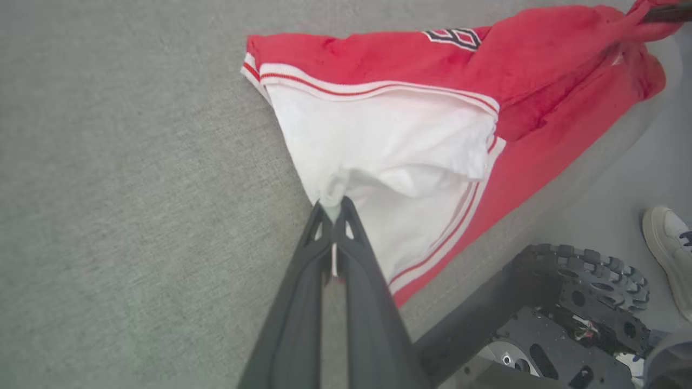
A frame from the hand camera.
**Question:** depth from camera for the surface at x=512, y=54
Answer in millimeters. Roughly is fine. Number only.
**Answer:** 219

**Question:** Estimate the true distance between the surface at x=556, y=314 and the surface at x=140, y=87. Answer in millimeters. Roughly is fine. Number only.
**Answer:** 636

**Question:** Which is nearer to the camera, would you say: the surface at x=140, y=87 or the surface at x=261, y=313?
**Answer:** surface at x=261, y=313

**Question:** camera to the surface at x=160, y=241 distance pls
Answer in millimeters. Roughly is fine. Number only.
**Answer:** 151

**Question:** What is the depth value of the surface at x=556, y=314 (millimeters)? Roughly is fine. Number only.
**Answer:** 440

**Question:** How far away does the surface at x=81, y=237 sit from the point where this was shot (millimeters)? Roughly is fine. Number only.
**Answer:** 144

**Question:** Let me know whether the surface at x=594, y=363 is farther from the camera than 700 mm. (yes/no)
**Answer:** No.

